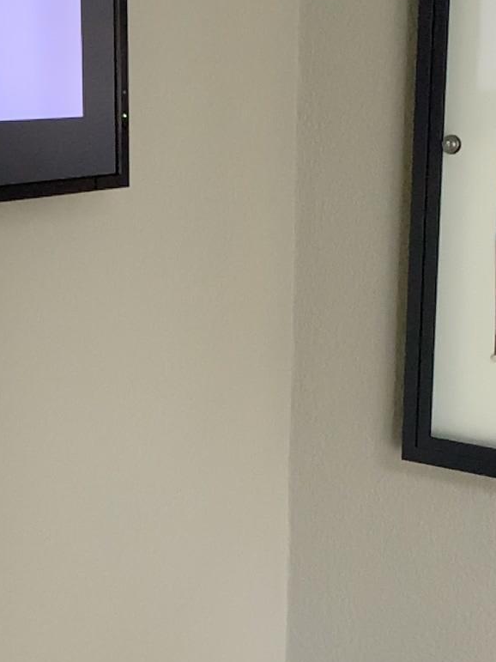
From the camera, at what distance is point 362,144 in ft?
7.90

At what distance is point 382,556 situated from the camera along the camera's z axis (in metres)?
2.54

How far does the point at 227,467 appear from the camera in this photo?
2464 millimetres

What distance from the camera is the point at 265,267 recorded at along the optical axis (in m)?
2.47

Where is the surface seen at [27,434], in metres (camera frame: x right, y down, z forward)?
(-0.32, 0.15, 2.00)

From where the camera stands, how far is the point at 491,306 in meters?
2.32

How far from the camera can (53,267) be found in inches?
78.6

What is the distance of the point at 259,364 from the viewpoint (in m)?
2.50

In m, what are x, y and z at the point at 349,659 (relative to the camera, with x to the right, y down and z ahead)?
(0.20, 0.63, 2.62)

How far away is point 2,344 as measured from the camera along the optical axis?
1.93m

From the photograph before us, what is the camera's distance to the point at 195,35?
2.22m
